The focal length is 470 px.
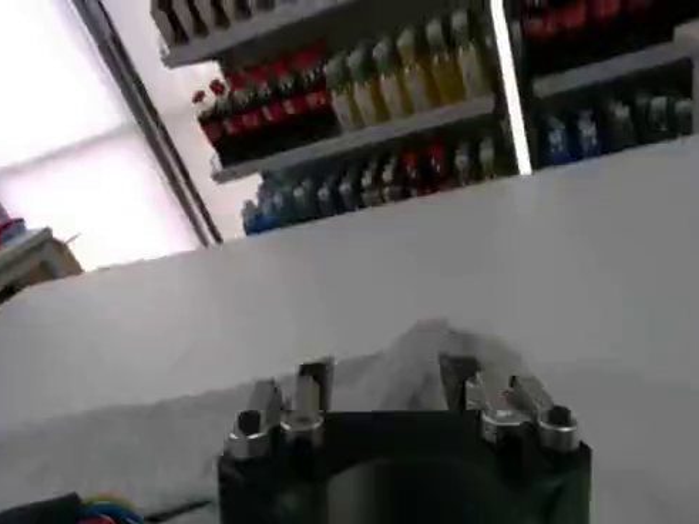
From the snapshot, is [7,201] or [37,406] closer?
[37,406]

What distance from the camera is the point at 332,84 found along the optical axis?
1317 millimetres

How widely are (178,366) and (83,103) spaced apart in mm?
2320

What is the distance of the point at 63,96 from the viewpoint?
2.316 meters

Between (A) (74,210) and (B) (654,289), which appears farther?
(A) (74,210)

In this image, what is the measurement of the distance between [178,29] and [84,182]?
1.494 m

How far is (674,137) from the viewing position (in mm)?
1131

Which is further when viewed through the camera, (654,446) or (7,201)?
(7,201)

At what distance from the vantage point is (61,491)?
0.354 meters

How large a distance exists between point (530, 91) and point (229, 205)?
1601 mm

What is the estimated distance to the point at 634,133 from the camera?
3.776 feet

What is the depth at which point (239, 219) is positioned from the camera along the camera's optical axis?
2370mm

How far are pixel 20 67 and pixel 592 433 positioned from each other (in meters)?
2.838

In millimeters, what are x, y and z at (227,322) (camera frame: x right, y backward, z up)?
(-126, -494, -63)

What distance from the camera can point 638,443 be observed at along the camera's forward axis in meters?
0.228

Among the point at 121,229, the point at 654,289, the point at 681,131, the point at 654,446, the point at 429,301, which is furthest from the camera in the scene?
the point at 121,229

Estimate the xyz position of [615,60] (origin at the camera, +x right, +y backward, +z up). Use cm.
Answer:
(62.3, -106.8, 47.1)

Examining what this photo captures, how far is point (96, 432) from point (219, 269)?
0.854 feet

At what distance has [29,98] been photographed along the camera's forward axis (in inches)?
93.80

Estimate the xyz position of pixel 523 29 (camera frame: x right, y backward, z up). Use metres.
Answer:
(0.403, -1.075, 0.539)

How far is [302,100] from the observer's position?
135.7cm

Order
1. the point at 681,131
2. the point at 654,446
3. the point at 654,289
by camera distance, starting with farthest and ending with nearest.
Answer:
the point at 681,131 > the point at 654,289 > the point at 654,446

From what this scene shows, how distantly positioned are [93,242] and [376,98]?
214.3 centimetres
